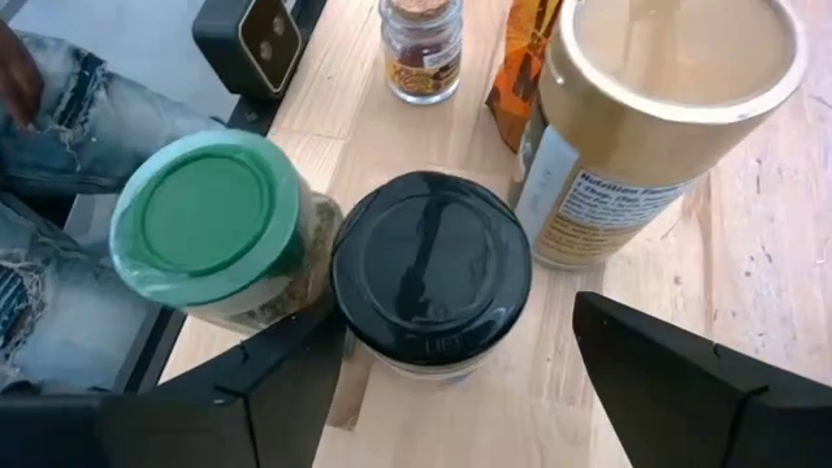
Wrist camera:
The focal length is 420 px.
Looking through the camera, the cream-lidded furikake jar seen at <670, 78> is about 10.1 cm away.
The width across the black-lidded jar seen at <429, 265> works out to 4.3 cm.
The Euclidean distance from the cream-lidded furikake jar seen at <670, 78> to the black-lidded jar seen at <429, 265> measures 7.4 cm.
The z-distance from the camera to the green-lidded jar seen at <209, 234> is 9.4 cm.
